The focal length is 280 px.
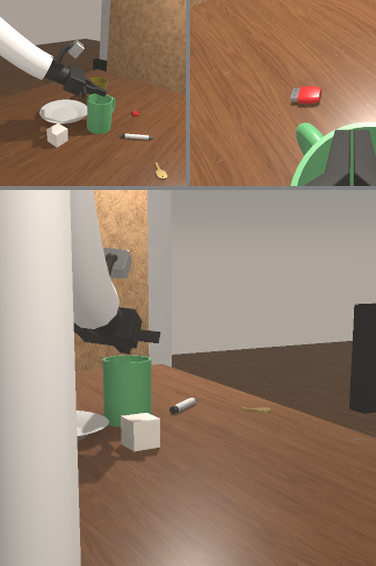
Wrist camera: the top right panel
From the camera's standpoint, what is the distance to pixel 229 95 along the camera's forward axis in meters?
0.326

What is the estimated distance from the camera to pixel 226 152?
0.279m

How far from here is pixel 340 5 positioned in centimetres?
39.4

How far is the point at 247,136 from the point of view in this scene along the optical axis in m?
0.285

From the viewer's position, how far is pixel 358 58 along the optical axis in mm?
312
